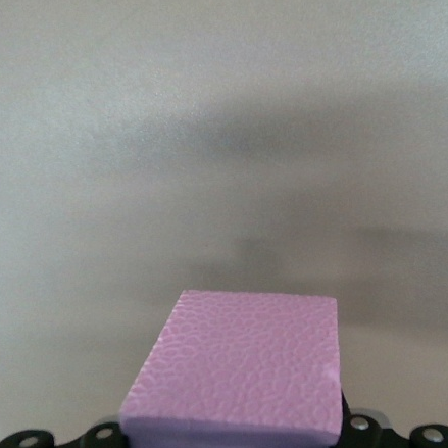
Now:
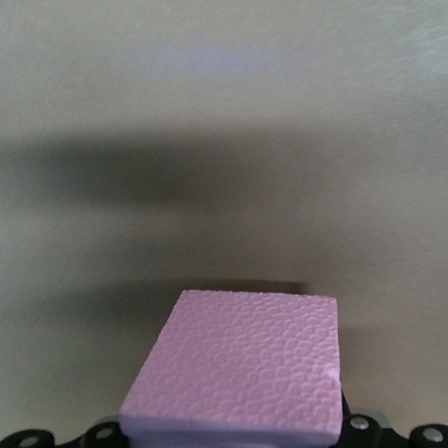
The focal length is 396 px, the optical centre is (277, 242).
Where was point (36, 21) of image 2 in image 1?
out of view
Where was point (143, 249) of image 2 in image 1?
[25, 359]
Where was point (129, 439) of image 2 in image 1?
on the gripper
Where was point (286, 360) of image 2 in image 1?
moved
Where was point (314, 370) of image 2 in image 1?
moved
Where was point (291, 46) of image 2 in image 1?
[59, 279]
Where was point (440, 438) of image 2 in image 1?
on the gripper
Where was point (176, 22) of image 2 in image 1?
[12, 266]
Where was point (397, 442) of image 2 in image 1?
on the gripper
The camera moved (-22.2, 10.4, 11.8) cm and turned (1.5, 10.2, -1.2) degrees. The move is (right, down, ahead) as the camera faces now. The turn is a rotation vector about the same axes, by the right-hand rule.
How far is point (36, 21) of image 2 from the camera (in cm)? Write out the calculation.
In image 1: out of view, so can't triangulate
Depth ≈ 15.4 cm
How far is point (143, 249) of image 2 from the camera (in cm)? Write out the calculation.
In image 1: (25, 359)
Lens distortion: small
With the camera's turn undone = (25, 359) rotated by (-1.5, -10.2, 1.2) degrees = (-94, 382)
Parallax in x = -94 - 143 = -237 px
Pixels from centre = -94 - 277 = -371 px
Depth = (focal length * move right - pixels from centre * move ahead) / parallax = (396 * (-22.2) - (-371) * 11.8) / (-237) = (-8791.2 - (-4377.8)) / (-237) = -4413.4 / (-237) = 18.6 cm
